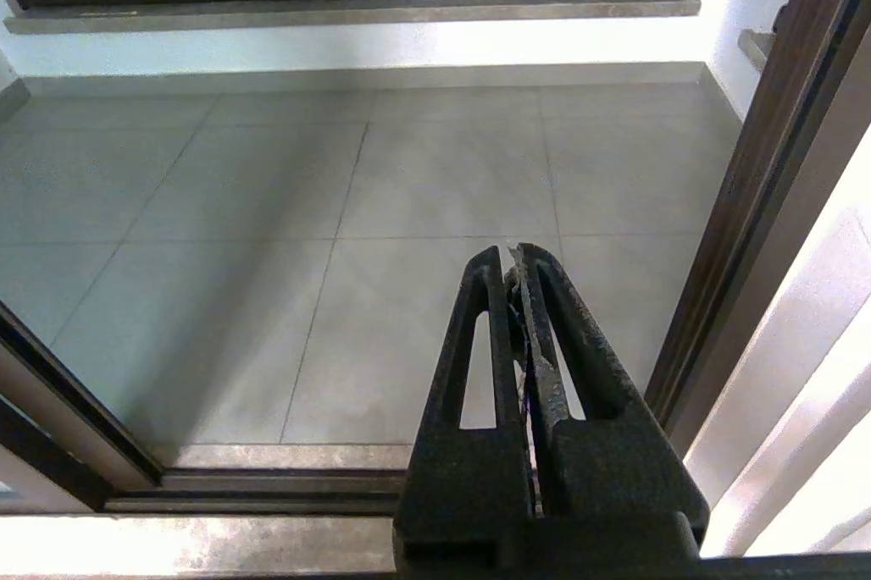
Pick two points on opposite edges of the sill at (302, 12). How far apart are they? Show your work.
Real size ≈ 241.3 cm
Edge pixels: (5, 21), (699, 1)
Size in pixels = √((699 - 5)² + (21 - 1)²) = 694 px
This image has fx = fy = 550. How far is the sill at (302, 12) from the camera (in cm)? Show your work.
Distance = focal length × real size / size in pixels = 550 × 241.3 / 694 = 191.2 cm
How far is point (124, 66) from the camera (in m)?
2.011
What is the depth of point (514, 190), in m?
1.588
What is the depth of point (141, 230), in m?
1.526
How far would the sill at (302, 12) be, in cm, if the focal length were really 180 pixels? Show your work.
Distance = focal length × real size / size in pixels = 180 × 241.3 / 694 = 62.6 cm
